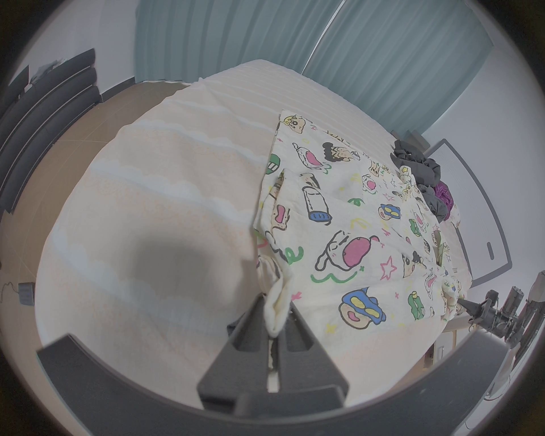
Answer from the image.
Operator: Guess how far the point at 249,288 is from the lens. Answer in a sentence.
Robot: The point at 249,288 has a depth from the camera of 3.4 in.
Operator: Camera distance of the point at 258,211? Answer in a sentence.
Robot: The point at 258,211 lies at roughly 4.4 in from the camera.
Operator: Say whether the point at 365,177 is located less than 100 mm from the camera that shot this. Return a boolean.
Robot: false
